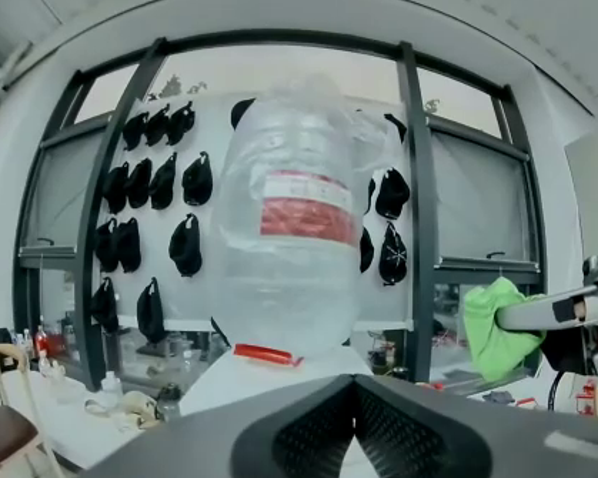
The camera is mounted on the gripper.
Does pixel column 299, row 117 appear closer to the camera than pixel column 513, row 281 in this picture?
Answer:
Yes.
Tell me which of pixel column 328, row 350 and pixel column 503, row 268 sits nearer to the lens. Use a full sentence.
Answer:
In the comparison between pixel column 328, row 350 and pixel column 503, row 268, the closer to the camera is pixel column 328, row 350.
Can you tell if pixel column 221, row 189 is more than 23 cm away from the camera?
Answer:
Yes.
